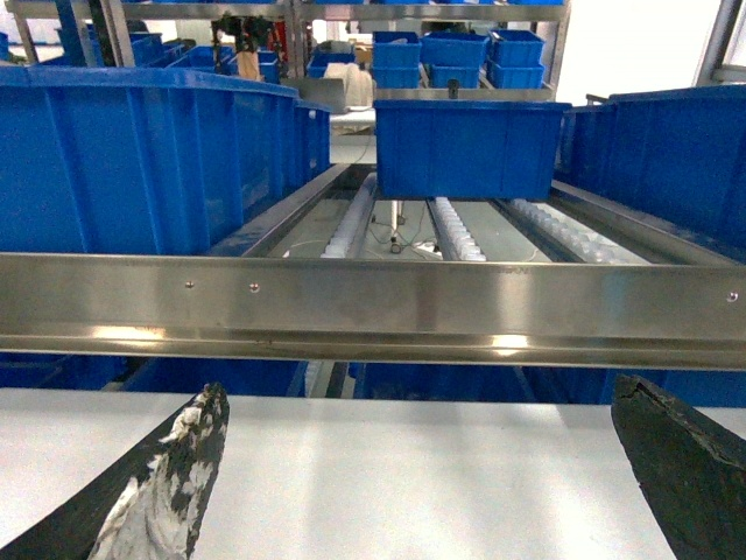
L/R of the blue bins w.r.t. gripper	Left.
the blue bins along-axis offset from the fingertips	29.9 centimetres.
